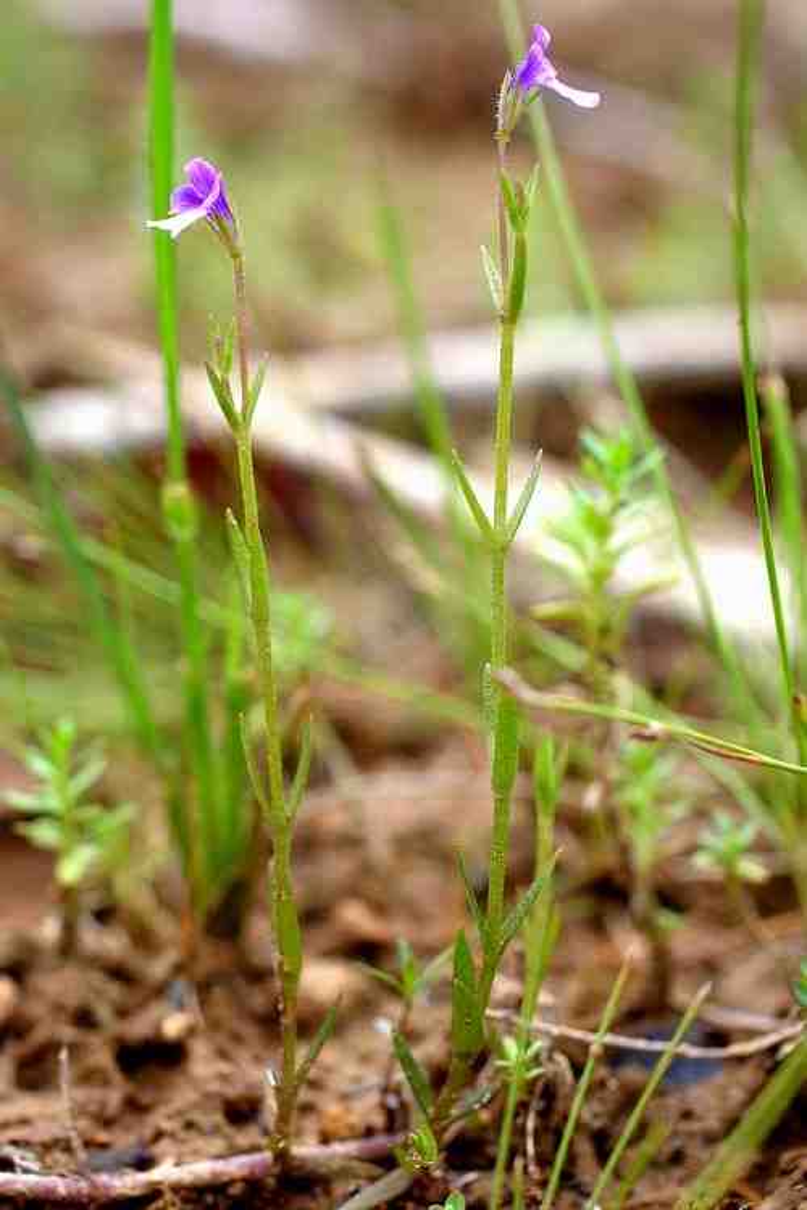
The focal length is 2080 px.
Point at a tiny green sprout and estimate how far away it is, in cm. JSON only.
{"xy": [602, 546], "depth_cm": 27.6}
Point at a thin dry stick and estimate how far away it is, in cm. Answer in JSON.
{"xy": [659, 1047], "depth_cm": 25.0}
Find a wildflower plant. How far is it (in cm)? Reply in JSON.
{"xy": [493, 696], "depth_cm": 23.2}
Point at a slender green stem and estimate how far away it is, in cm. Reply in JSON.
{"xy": [270, 725], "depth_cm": 23.1}
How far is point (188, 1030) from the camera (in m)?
0.281
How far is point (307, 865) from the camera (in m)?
0.337
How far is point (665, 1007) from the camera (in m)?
0.288
